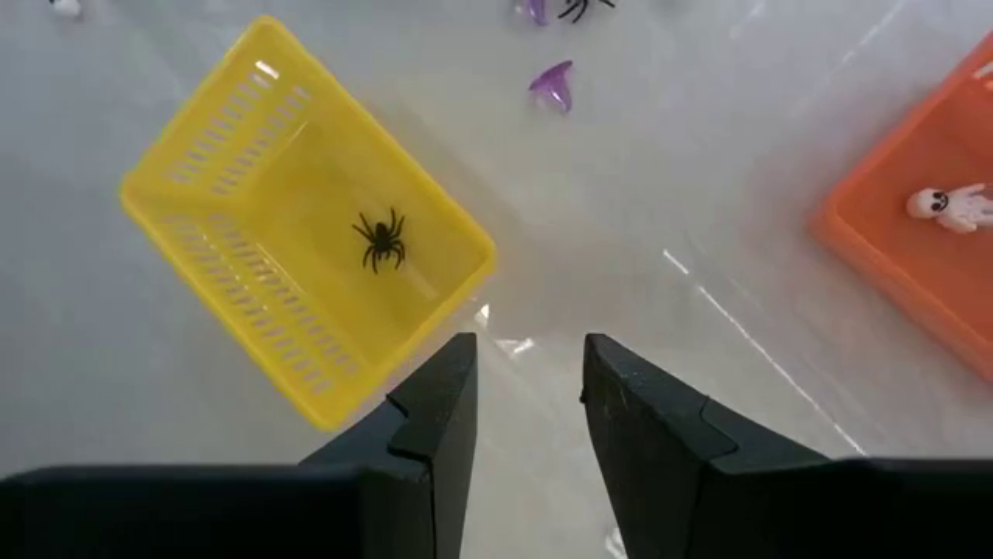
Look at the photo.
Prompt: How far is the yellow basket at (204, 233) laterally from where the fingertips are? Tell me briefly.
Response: Maybe 15.8 cm to the left.

